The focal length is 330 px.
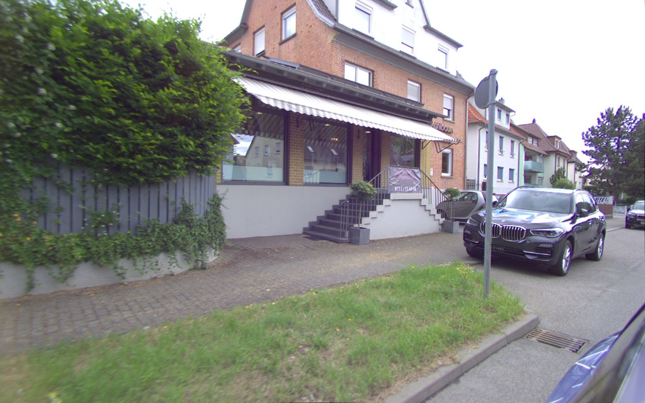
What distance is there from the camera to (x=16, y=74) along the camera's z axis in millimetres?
3797

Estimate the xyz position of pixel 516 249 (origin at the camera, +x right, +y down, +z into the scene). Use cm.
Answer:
(392, 99, 660)

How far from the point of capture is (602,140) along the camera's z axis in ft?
128

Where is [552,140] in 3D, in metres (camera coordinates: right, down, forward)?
(34.23, -8.09, 48.83)

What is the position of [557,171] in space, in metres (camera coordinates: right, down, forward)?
(34.14, -3.54, 47.52)

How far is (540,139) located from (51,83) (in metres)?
56.0

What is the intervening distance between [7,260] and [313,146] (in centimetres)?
795

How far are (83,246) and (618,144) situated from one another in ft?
178

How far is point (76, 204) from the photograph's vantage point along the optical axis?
14.0 ft

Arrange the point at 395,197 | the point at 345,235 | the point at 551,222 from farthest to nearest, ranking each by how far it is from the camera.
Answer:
1. the point at 395,197
2. the point at 345,235
3. the point at 551,222

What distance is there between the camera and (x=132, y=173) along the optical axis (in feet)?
14.7

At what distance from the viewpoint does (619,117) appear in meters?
38.8

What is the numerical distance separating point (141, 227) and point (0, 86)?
2.17 metres

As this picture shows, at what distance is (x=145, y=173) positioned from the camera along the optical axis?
4703mm

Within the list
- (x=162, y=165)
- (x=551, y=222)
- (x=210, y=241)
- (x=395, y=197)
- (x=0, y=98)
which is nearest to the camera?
(x=0, y=98)

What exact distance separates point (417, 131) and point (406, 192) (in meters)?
1.93

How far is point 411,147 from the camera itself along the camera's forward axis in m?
14.6

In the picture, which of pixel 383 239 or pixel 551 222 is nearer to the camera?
pixel 551 222

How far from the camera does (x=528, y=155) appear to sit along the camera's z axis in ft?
153

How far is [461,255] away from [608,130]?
4495 cm

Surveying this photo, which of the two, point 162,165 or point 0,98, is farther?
point 162,165

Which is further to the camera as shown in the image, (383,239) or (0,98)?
(383,239)

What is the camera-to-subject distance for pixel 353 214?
9849 mm
